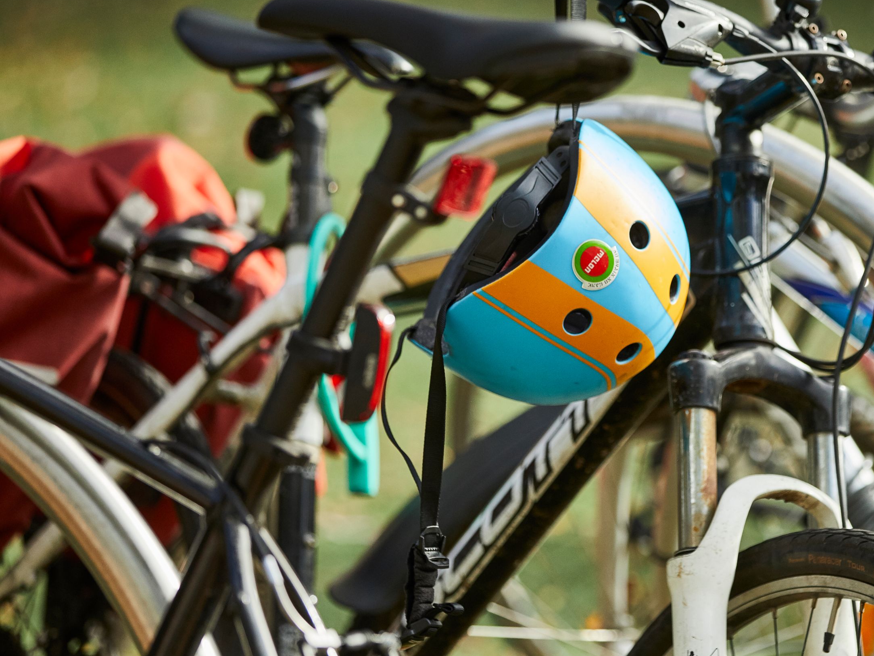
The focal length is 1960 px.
What depth does the camera see the brake lever @ 676,24 at?
[a] 1.30 meters
[b] 4.82 meters
[c] 0.68 meters
[d] 2.50 meters
a
What's the camera depth reading for the handlebar @ 813,52?
[a] 1.34 meters
[b] 0.29 meters
[c] 0.80 meters
[d] 0.48 meters
a
